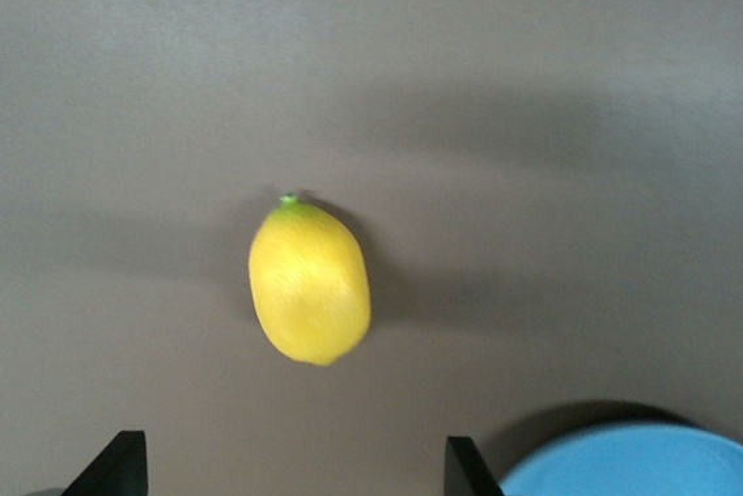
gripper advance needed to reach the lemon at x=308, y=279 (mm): 91
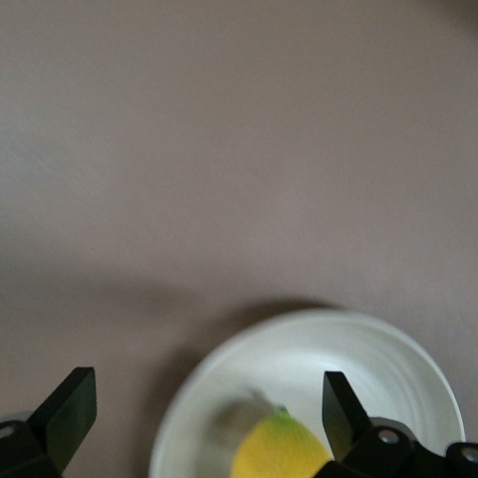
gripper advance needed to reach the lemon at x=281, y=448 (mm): 41
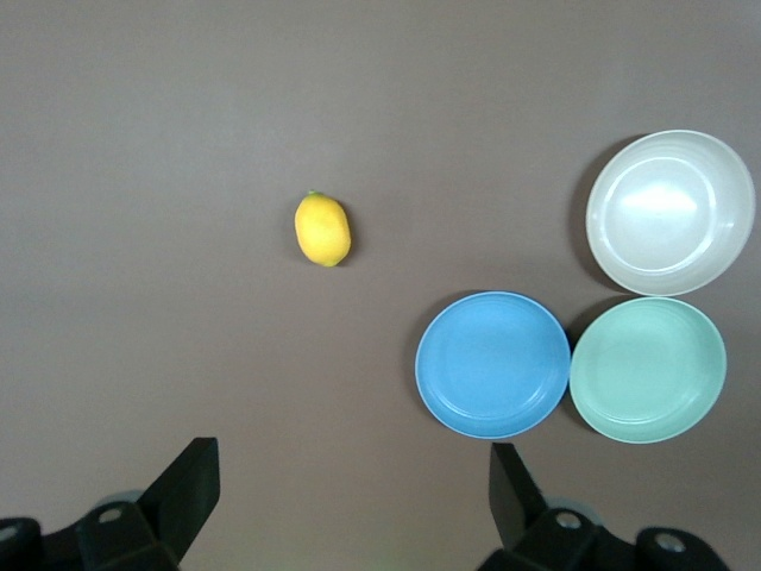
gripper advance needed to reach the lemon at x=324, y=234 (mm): 377
